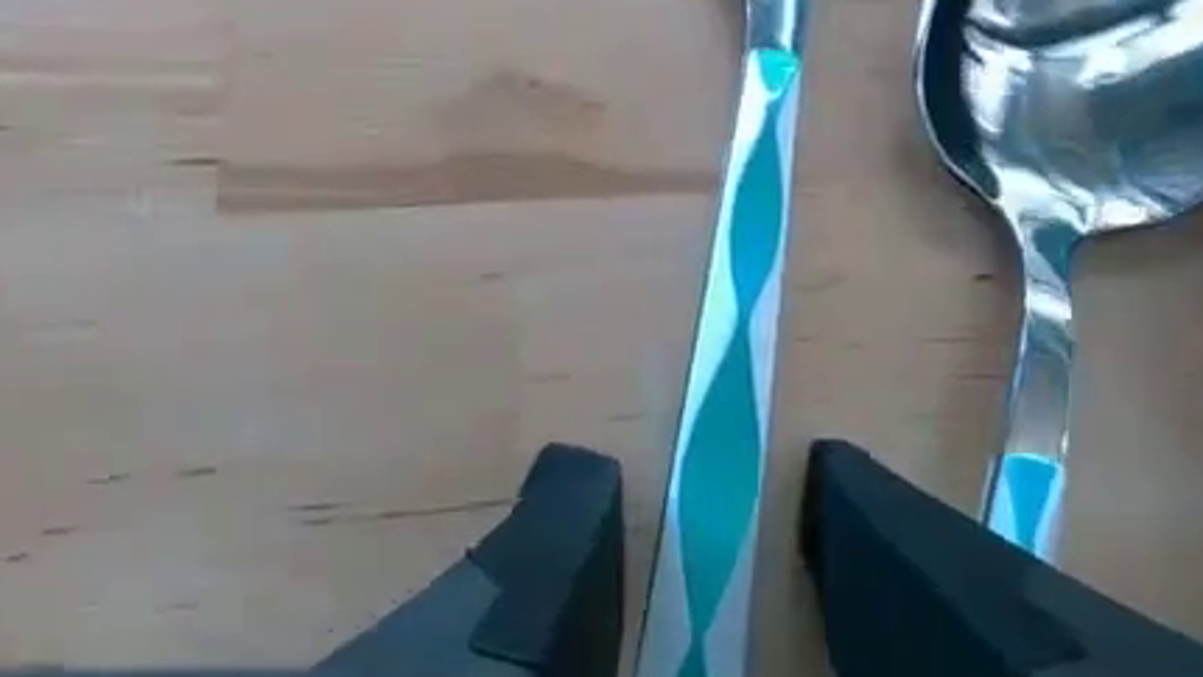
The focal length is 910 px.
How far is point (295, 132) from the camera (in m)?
0.116
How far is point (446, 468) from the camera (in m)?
0.110
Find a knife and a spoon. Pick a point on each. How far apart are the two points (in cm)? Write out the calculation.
Knife: at (723, 440), depth ≈ 10.6 cm
Spoon: at (1098, 26), depth ≈ 10.9 cm
Difference in the image plane ≈ 6.8 cm
Depth difference = 10.9 - 10.6 = 0.3 cm
Total distance = √(difference in the image plane² + depth difference²) = √(6.8² + 0.3²) = 6.8 cm
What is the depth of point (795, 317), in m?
0.114
